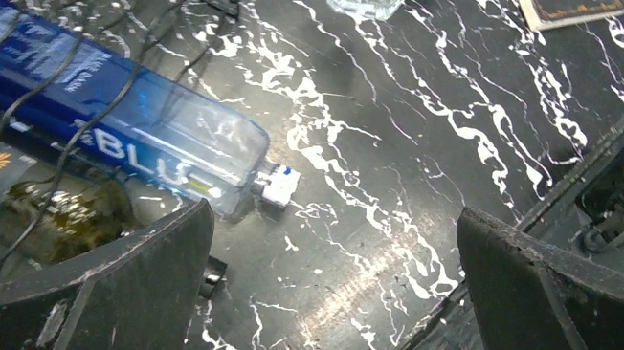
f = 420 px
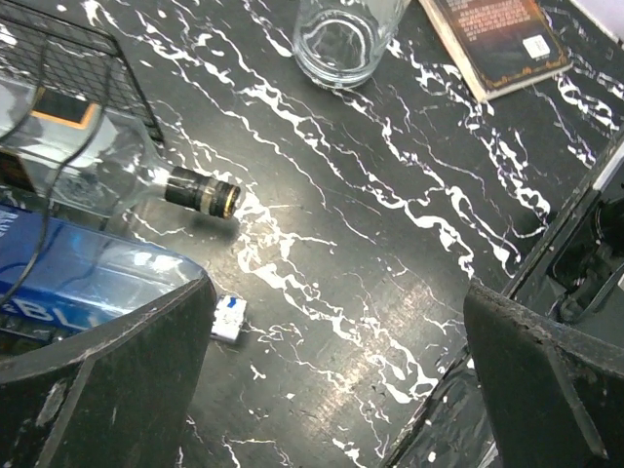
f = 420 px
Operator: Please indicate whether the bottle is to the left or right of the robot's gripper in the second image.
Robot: left
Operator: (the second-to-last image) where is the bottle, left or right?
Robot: left
